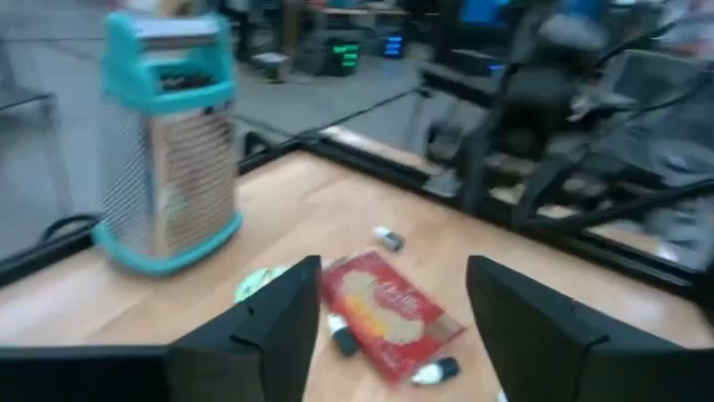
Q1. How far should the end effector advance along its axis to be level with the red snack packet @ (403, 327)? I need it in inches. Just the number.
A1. 8.7

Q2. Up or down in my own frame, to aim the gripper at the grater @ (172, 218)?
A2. down

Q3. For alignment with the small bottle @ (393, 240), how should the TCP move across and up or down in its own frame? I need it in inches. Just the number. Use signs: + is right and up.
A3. 1.4, -6.8

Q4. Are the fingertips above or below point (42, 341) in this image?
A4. above

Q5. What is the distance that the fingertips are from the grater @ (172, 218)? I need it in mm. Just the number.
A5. 334

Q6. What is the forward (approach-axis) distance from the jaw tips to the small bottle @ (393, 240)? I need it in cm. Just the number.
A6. 37.8

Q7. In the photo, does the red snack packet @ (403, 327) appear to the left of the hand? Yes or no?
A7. no

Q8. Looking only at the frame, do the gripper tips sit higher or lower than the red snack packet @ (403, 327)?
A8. higher

